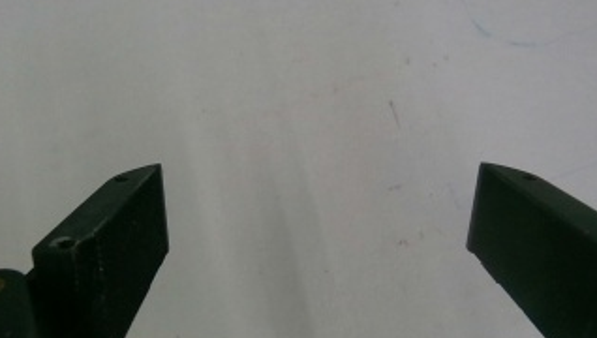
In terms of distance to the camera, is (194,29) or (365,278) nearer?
(365,278)

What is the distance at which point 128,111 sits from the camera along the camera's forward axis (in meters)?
0.21

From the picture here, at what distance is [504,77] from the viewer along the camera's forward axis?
22.7 cm

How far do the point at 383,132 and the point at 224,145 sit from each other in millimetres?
83

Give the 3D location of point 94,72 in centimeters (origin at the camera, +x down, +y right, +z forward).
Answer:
(-5.1, -10.8, 21.0)

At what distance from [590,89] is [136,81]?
0.807 feet

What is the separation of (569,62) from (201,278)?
0.23 m

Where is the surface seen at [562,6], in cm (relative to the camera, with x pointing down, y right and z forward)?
(-9.4, 15.2, 23.9)

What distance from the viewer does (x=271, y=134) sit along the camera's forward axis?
0.21 m

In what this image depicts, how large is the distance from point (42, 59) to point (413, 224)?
21.2cm

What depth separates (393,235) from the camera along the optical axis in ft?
0.67

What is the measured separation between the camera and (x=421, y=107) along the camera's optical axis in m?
0.22

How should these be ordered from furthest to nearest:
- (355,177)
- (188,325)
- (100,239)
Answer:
(355,177)
(188,325)
(100,239)

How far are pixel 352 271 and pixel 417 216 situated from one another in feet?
0.14

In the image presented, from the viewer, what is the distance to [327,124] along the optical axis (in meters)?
0.21

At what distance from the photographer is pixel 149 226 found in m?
0.09

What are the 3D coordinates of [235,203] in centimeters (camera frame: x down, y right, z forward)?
(1.7, -3.1, 20.0)

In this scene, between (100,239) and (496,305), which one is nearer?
(100,239)

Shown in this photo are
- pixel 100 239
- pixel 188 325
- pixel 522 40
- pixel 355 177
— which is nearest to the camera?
pixel 100 239

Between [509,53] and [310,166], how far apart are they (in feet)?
0.43

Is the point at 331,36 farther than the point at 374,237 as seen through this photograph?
Yes

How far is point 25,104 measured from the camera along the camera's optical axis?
20.4cm

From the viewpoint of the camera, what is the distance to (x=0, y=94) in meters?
0.20
